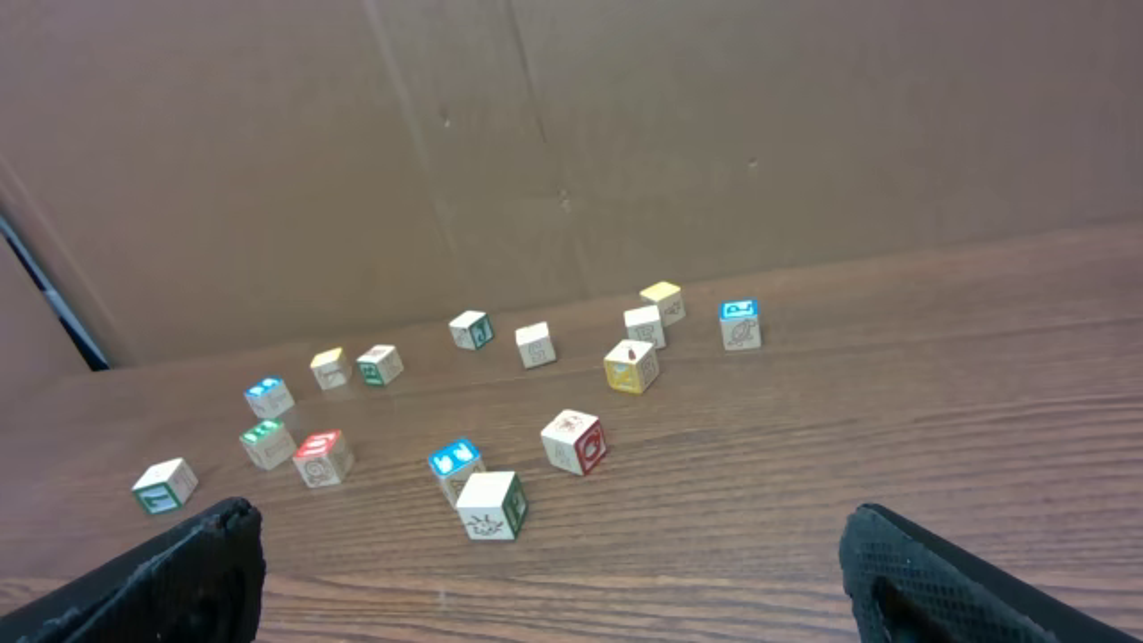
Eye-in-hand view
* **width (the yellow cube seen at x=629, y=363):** 41 millimeters
